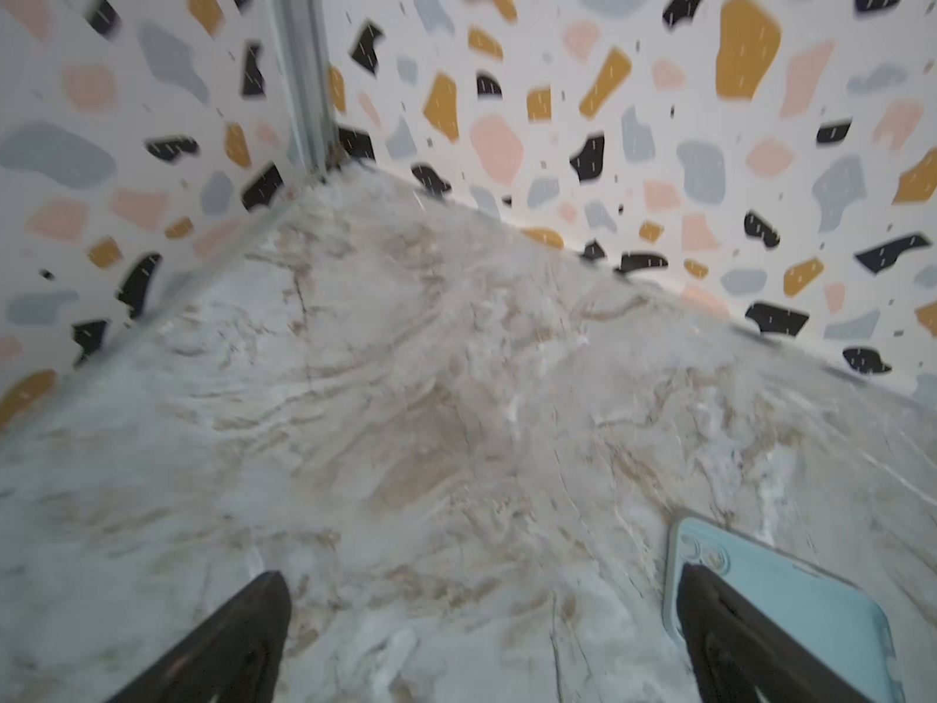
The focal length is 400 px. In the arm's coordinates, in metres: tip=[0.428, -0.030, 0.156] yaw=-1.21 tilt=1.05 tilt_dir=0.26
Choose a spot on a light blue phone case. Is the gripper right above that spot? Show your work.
Light blue phone case: pixel (838, 623)
Spot straight below the gripper: (432, 624)
Error right in the image ≈ 0.264 m
Error up in the image ≈ -0.001 m
Image right, in the arm's axes = (cos(yaw), sin(yaw)) = (cos(-1.21), sin(-1.21)) = (0.353, -0.936)
Image up, in the arm's axes = (-sin(yaw), cos(yaw)) = (0.936, 0.353)
Move = error right × image right + error up × image up = 0.264 × (0.353, -0.936) + (-0.001) × (0.936, 0.353) = (0.092, -0.247) m
Target = tip + move = (0.428, -0.030) + (0.092, -0.247) = (0.520, -0.277) m
Length of the move = √(0.092² + (-0.247)²) = 0.264 m
Lined up (within 0.02 m)? 0.264 ≥ 0.02, so no
